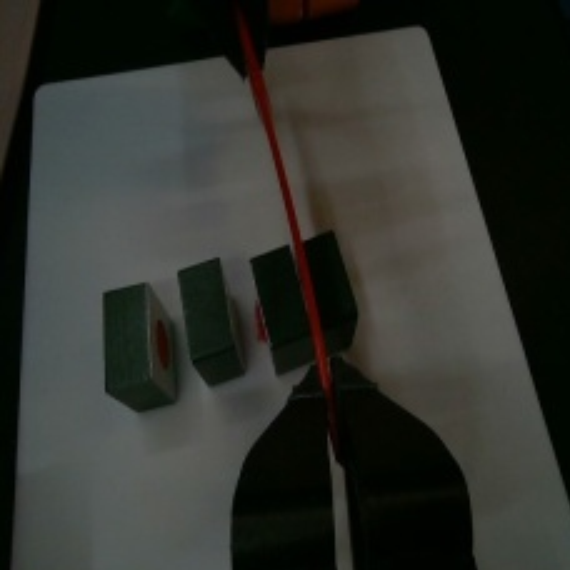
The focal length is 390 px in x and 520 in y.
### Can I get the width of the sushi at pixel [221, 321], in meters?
0.022 m

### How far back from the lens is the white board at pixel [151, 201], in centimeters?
22.8 cm

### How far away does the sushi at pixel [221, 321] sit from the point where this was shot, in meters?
0.172 m

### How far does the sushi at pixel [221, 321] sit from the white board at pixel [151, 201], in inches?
3.8 in

